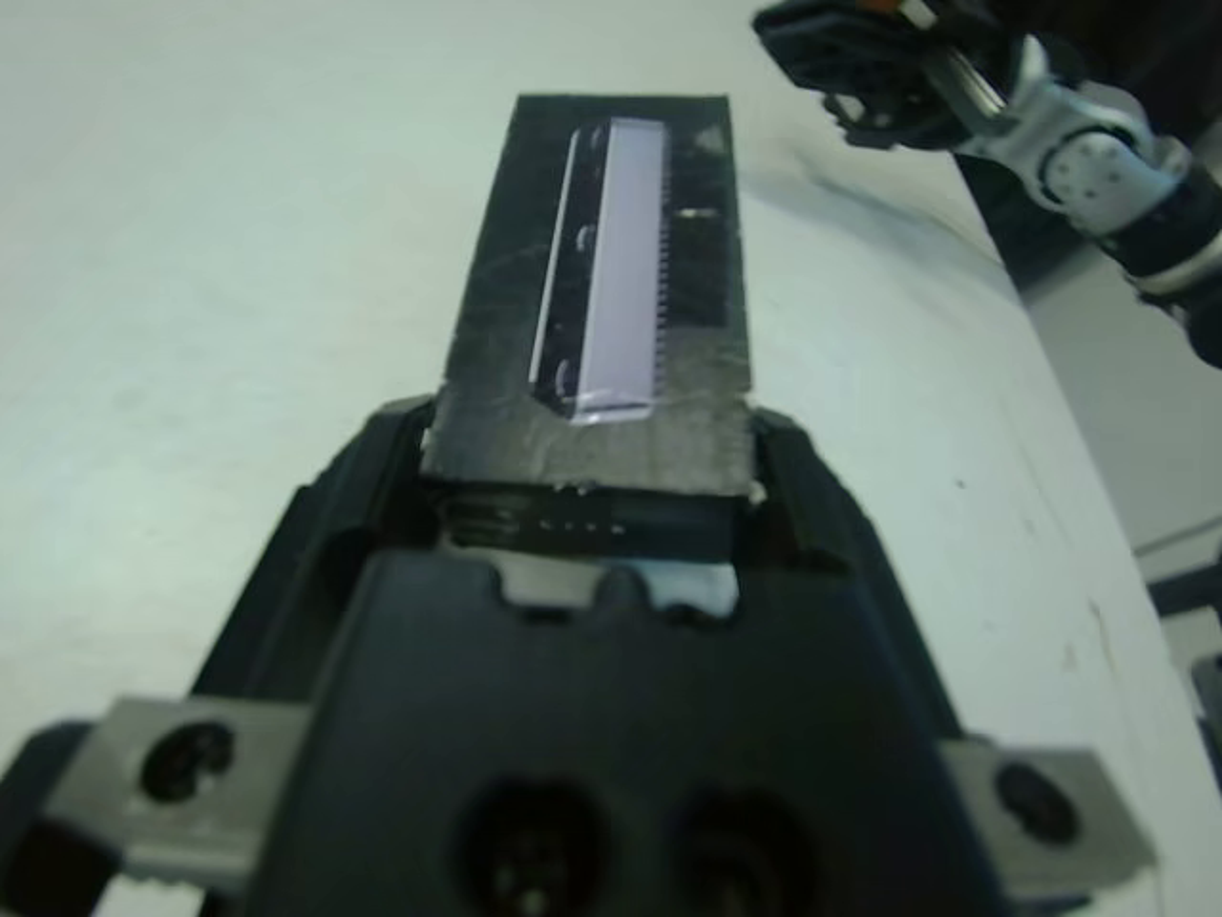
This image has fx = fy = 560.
[INFO] the box_width (inches): 2
[INFO] range to the box (inches): 4
